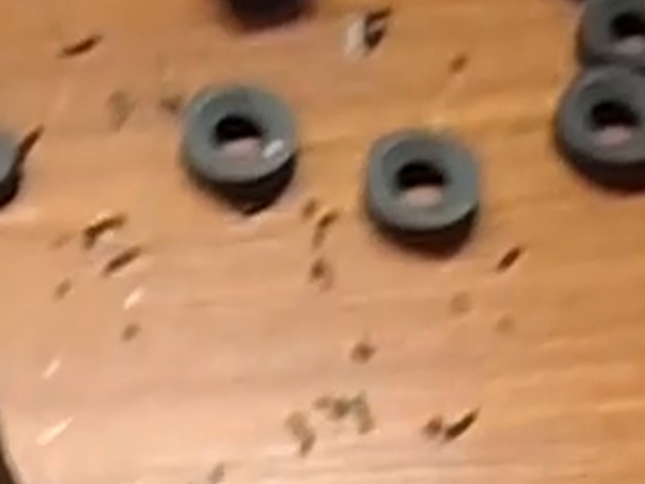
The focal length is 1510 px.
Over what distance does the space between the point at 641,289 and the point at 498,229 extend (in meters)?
0.04

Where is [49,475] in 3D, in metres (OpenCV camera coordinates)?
(-0.061, 0.052, 0.333)

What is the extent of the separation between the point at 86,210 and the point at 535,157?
116 mm

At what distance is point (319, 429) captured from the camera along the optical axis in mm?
348

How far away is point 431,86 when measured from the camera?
0.41 meters

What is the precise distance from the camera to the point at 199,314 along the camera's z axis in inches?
14.33

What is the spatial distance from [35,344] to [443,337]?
0.319 ft

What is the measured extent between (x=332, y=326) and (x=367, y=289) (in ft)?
0.04

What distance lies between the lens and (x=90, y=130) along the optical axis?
39.2 cm

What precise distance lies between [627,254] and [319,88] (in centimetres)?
9.2

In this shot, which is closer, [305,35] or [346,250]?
[346,250]

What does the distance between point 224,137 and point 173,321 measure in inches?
2.07

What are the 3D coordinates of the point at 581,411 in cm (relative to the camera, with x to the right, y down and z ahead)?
(6.0, 3.9, 35.3)

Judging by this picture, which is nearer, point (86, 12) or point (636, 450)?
point (636, 450)

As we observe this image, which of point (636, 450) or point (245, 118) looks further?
point (245, 118)

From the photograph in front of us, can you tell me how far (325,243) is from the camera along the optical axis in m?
0.38

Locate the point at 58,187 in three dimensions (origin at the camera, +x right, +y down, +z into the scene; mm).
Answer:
(-66, -14, 381)

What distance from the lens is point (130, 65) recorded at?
0.41 metres

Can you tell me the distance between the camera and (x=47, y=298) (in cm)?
36.2

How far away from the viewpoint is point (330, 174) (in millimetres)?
389

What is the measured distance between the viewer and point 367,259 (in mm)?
376
